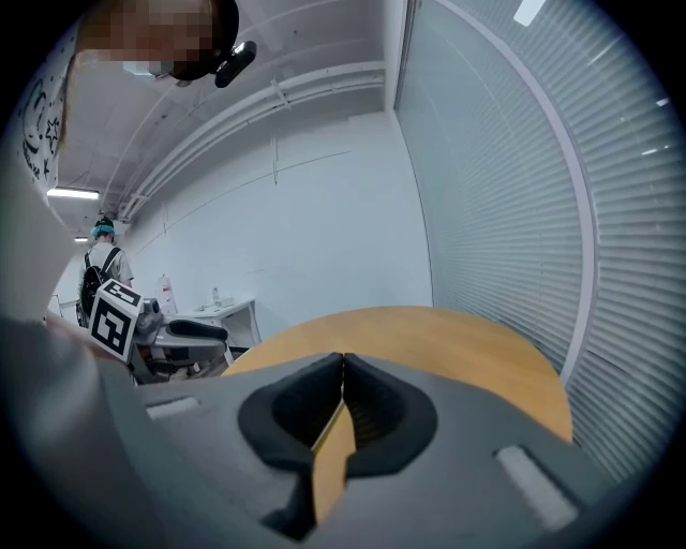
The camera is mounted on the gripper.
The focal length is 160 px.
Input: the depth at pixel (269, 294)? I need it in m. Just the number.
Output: 1.80
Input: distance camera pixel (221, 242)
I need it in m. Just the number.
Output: 1.85
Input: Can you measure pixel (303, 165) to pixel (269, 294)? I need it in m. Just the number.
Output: 1.54
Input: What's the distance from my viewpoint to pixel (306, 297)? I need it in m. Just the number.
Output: 1.74
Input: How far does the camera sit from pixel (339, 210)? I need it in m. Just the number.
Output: 1.61
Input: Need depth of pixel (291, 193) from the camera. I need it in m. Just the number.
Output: 1.66
